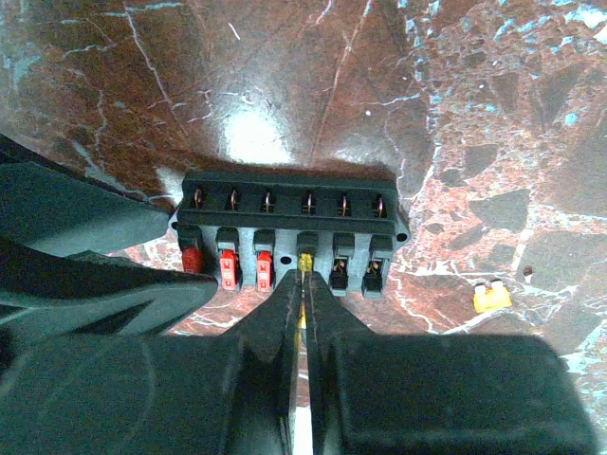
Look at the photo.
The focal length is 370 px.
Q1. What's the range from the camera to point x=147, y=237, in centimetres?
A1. Its depth is about 17.6 centimetres.

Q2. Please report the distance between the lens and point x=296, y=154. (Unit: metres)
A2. I'd say 0.156 metres.

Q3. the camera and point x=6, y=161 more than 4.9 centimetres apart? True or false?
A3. true

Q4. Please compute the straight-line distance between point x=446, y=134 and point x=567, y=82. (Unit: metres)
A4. Just about 0.044 metres.

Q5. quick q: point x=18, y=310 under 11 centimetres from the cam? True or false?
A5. true

